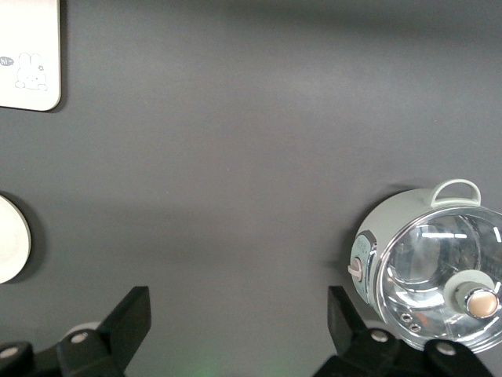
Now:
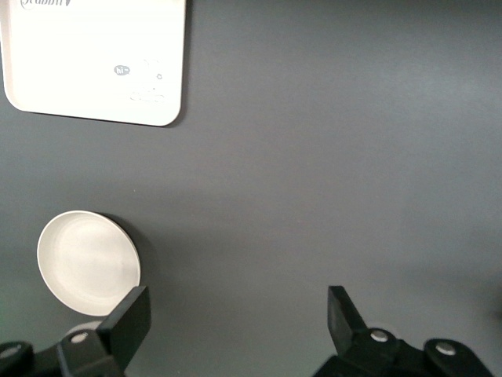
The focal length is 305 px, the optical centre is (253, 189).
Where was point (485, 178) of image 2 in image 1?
[308, 155]
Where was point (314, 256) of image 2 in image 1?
[181, 222]
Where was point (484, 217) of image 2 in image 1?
[310, 186]
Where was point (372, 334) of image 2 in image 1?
on the gripper
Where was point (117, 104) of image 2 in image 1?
[3, 91]
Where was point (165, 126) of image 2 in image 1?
[45, 111]
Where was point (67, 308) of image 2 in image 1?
out of view
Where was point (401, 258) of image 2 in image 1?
[251, 222]
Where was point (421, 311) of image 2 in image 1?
[271, 266]
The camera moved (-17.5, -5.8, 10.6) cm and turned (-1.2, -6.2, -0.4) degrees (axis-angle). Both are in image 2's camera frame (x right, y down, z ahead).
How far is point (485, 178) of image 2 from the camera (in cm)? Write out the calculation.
Same point in image 1: (308, 155)
Lens distortion: small
Corrected for the turn = (308, 155) rotated by (1.2, 6.2, 0.4) degrees = (343, 148)
Disparity in x = 343 - 485 = -142 px
Pixels from centre = 343 - 253 = 90 px
Depth = (focal length × move right - pixels from centre × move ahead) / disparity = (305 × (-17.5) - 90 × 10.6) / (-142) = (-5337.5 - 954) / (-142) = -6291.5 / (-142) = 44.3 cm
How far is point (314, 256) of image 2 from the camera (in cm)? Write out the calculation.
Same point in image 1: (181, 222)
Lens distortion: small
Corrected for the turn = (181, 222) rotated by (1.2, 6.2, 0.4) degrees = (215, 215)
Disparity in x = 215 - 314 = -99 px
Pixels from centre = 215 - 253 = -38 px
Depth = (focal length × move right - pixels from centre × move ahead) / disparity = (305 × (-17.5) - (-38) × 10.6) / (-99) = (-5337.5 - (-402.8)) / (-99) = -4934.7 / (-99) = 49.8 cm
